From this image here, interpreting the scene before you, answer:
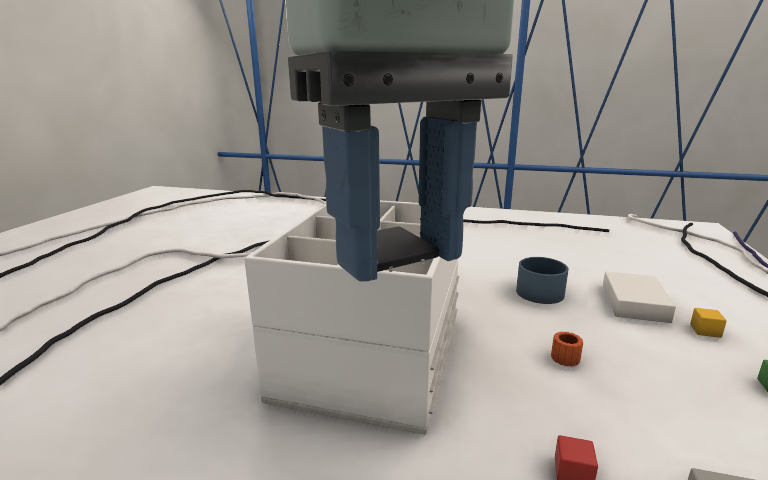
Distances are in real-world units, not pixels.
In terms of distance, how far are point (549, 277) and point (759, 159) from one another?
1.850 m

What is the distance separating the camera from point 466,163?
0.758 ft

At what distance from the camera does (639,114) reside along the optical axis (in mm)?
1933

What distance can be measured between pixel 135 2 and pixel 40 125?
0.571m

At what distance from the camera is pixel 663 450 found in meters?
0.398

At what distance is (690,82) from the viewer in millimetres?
1847

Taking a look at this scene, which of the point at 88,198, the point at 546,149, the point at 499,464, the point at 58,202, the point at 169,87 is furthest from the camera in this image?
the point at 546,149

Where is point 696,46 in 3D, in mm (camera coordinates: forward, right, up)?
(1802, 1247, 772)

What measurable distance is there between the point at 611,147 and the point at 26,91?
2.124m

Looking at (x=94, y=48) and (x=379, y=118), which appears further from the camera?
(x=379, y=118)

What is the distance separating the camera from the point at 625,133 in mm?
1971

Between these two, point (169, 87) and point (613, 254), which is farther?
point (169, 87)

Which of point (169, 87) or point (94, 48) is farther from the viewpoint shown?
point (169, 87)

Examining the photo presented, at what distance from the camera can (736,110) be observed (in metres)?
1.838

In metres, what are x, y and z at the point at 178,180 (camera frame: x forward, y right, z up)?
(1.810, -0.824, 0.238)

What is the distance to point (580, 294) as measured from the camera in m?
0.681

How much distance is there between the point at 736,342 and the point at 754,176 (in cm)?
130.7

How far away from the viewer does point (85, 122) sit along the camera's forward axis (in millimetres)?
1392

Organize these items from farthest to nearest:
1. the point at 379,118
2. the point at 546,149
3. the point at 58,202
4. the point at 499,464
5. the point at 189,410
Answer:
the point at 379,118 → the point at 546,149 → the point at 58,202 → the point at 189,410 → the point at 499,464

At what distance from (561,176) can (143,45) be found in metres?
1.789

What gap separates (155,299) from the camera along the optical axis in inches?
26.49

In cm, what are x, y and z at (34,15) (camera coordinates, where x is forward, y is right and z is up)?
(121.9, -94.3, 60.6)

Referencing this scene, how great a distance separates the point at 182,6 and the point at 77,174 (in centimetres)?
81.0
